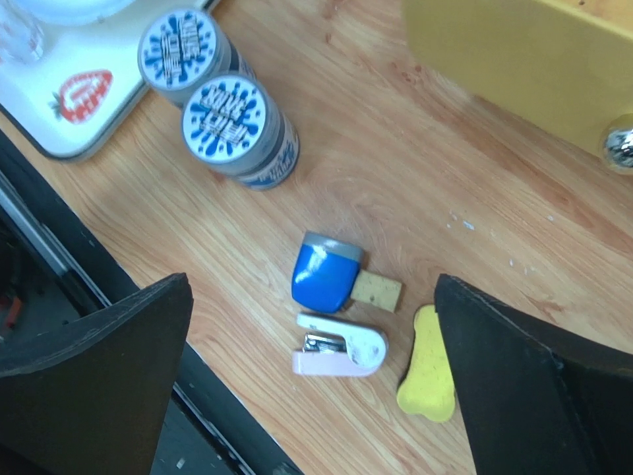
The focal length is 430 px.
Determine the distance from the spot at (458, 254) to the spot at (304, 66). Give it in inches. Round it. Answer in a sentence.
Taking depth into account, the spot at (458, 254) and the spot at (304, 66) are 8 inches apart.
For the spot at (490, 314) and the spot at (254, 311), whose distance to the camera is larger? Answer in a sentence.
Of the spot at (490, 314) and the spot at (254, 311), the more distant from the viewpoint is the spot at (254, 311).
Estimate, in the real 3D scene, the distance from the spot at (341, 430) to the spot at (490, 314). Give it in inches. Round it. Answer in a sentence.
distance from the spot at (341, 430) to the spot at (490, 314) is roughly 9 inches
